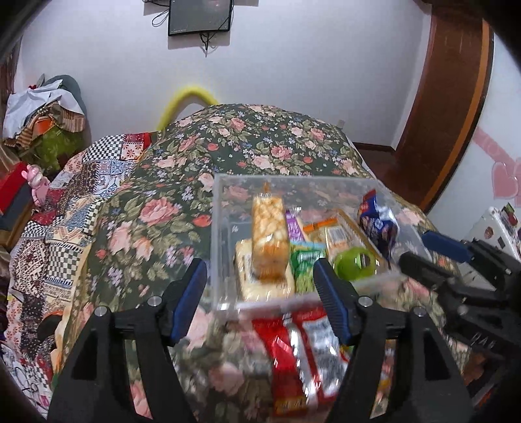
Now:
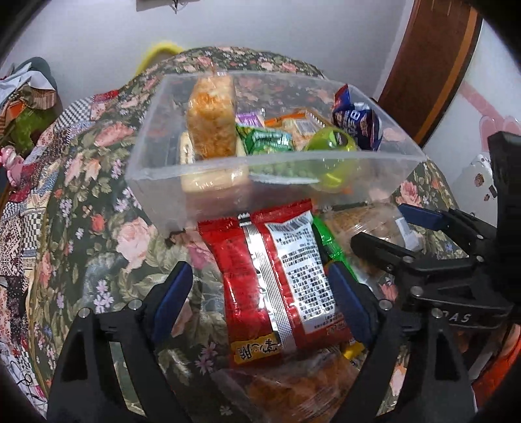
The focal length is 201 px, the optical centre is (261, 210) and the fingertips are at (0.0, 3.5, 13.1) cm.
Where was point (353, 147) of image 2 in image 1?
[373, 266]
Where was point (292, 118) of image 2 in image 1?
[326, 227]
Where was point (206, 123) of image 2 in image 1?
[268, 262]
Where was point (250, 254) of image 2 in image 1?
[292, 347]
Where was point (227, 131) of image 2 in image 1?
[282, 265]
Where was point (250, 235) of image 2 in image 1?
[291, 332]
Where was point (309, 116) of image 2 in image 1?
[340, 219]
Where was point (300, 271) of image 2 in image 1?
[324, 359]
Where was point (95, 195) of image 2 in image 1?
[151, 278]
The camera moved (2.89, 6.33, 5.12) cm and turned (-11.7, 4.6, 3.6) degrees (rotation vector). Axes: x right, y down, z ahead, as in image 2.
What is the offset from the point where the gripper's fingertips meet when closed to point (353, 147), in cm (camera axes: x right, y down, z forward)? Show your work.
Same point in image 1: (373, 266)
Lens distortion: too large to triangulate
Depth: about 14.5 cm
Right of the camera: about 7.5 cm
Down from the camera: about -5.1 cm
From the fingertips = (right, down, depth) - fingertips = (7.5, -5.1, 14.5) - (0.0, 3.5, 13.1) = (7.5, -8.6, 1.4) cm
Is that point where the fingertips would close? no
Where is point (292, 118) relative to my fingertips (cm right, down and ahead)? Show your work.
Same point in image 1: (326, 227)
Lens distortion: too large to triangulate
Depth: about 19.7 cm
Right of the camera: about 3.3 cm
Down from the camera: about -9.8 cm
From the fingertips = (right, down, depth) - fingertips = (3.3, -9.8, 19.7) - (0.0, 3.5, 13.1) = (3.3, -13.3, 6.6) cm
Is that point where the fingertips would close? no
